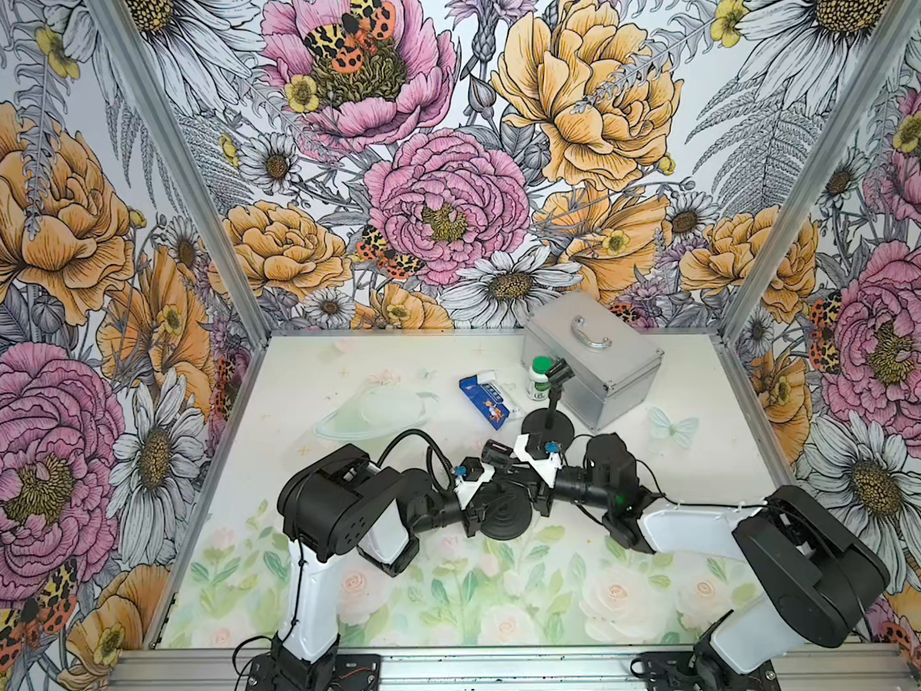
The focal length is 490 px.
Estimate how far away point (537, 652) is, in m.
0.790
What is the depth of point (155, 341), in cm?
86.5
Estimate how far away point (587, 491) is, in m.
0.749
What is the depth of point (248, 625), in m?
0.810
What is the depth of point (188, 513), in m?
0.972
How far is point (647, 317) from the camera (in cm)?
125.7
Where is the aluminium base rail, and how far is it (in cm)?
(588, 683), 76.9 cm
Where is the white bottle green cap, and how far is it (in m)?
(537, 387), 1.072 m
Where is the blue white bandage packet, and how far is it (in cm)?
(483, 388), 107.9 cm
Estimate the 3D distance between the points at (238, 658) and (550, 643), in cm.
48.9
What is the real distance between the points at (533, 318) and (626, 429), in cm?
31.4
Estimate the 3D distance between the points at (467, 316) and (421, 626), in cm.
71.9
